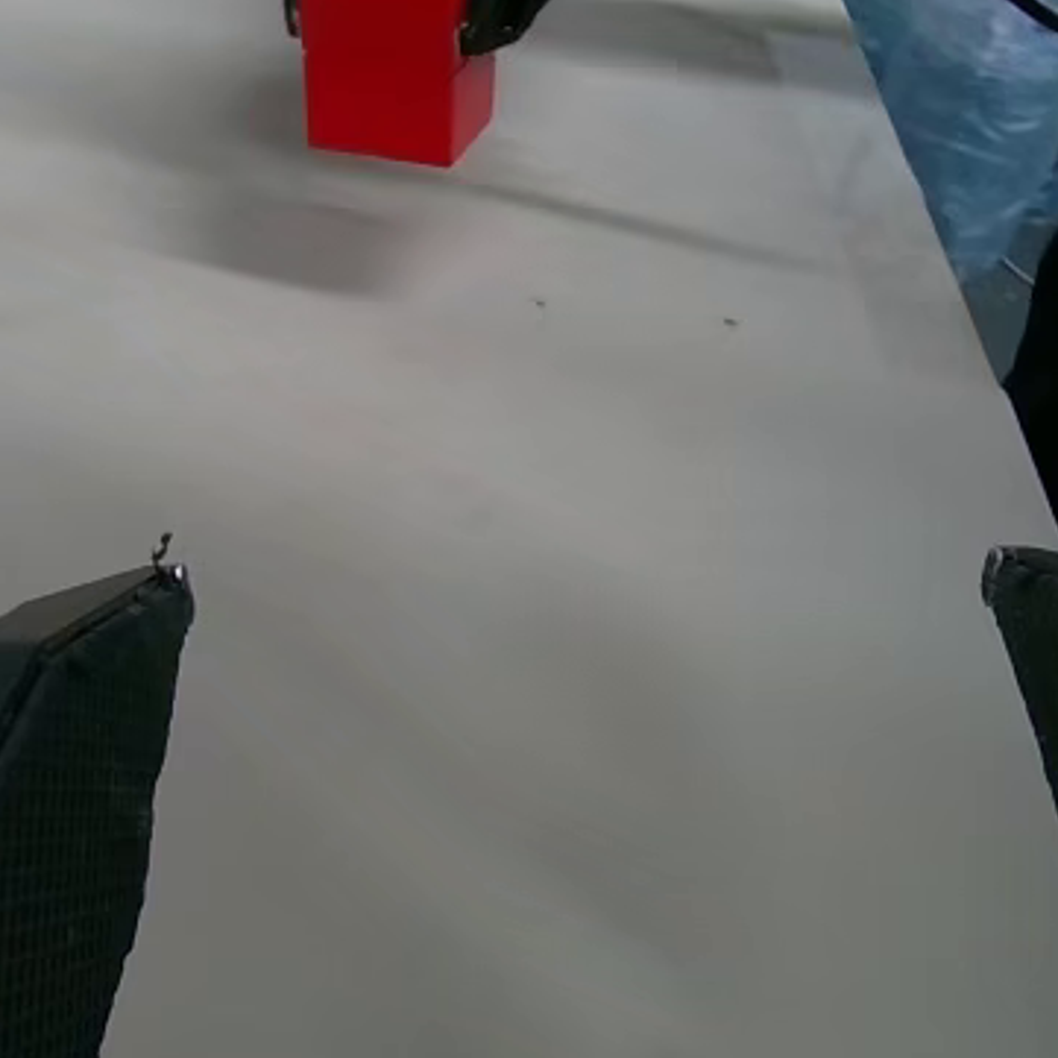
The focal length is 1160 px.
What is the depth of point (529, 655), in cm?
18.2
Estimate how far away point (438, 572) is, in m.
0.19
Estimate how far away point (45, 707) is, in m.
0.07
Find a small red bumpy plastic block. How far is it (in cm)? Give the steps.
Position in the image: (394, 89)
Edge pixels: (304, 40), (459, 28)
Span in the image = √((459 − 304)² + (40 − 28)²) = 155 px
Physical span ≈ 3.1 cm
Depth = focal length × physical span ÷ span in the image = 1160 × 3.1 ÷ 155 = 23.2 cm
